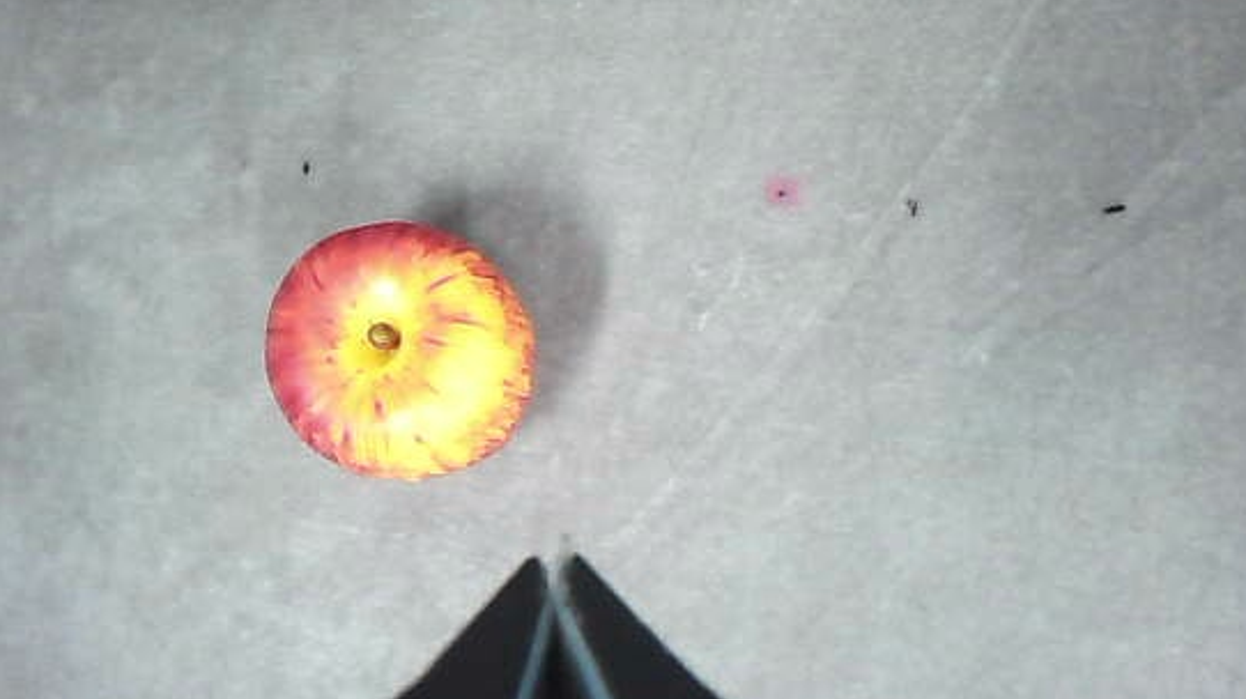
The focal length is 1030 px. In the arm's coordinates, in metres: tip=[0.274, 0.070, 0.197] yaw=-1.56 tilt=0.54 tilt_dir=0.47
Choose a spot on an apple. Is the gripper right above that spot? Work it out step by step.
Apple: pixel (398, 339)
Going straight down, the gripper lands at: (713, 536)
Offset right in the image ≈ -0.079 m
Offset up in the image ≈ 0.054 m
Image right, in the arm's axes = (cos(yaw), sin(yaw)) = (cos(-1.56), sin(-1.56)) = (0.011, -1.000)
Image up, in the arm's axes = (-sin(yaw), cos(yaw)) = (1.000, 0.011)
Move = offset right · image right + offset up · image up = -0.079 · (0.011, -1.000) + 0.054 · (1.000, 0.011) = (0.053, 0.080) m
New position = tip + move = (0.274, 0.070) + (0.053, 0.080) = (0.327, 0.150) m
Distance to move = √(0.053² + 0.080²) = 0.096 m
Lined up (within 0.02 m)? 0.096 ≥ 0.02, so no
